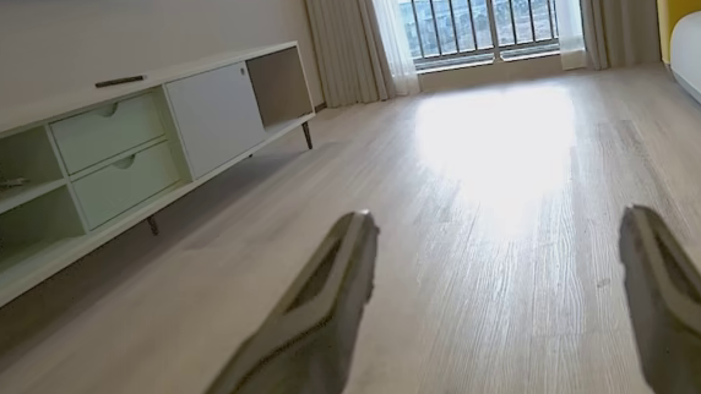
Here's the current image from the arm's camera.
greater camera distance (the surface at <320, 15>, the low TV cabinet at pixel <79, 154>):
surface at <320, 15>
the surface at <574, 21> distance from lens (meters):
3.33
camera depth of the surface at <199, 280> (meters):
1.73
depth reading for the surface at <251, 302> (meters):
1.53
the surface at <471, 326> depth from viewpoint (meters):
1.17
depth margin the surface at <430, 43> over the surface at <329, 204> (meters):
1.64
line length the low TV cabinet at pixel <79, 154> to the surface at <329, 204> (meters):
0.73
